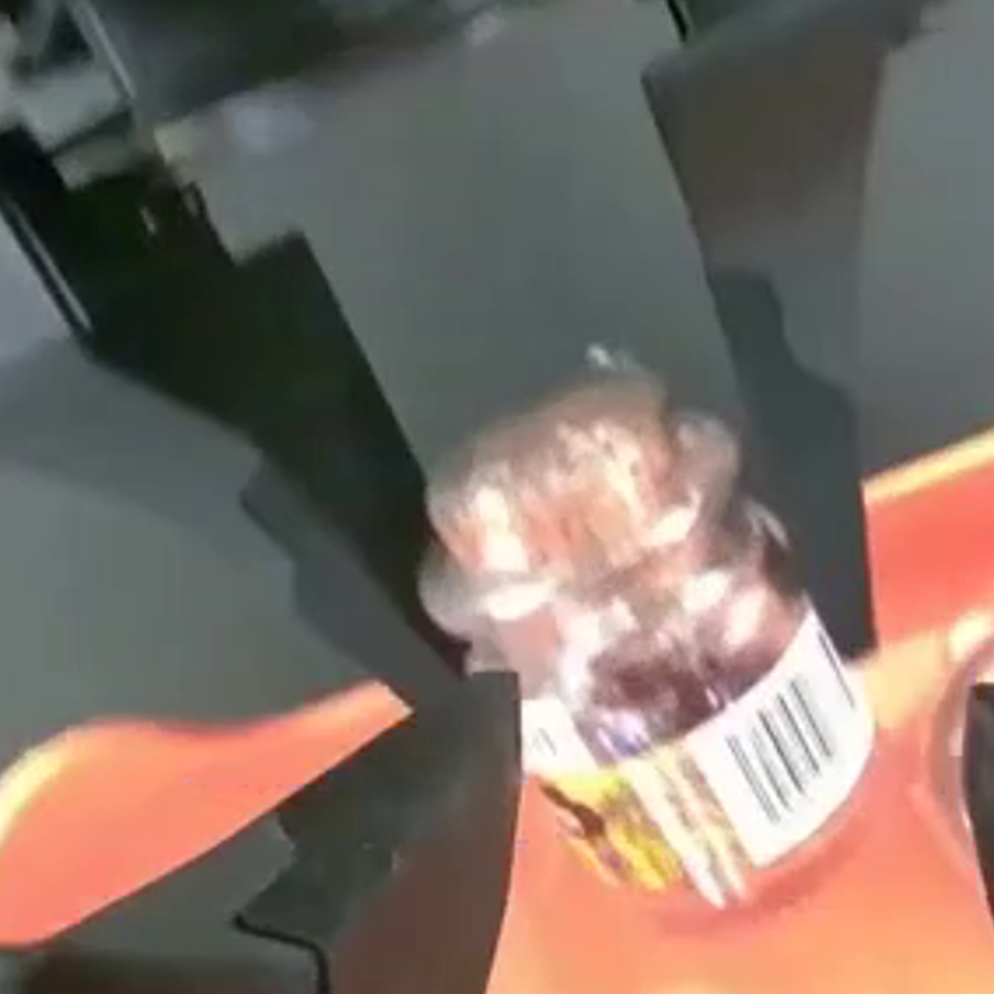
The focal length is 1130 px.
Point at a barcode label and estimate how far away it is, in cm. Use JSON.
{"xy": [785, 747], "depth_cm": 12.0}
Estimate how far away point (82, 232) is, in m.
0.11
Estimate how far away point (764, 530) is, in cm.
12.2
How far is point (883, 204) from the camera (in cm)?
21.8
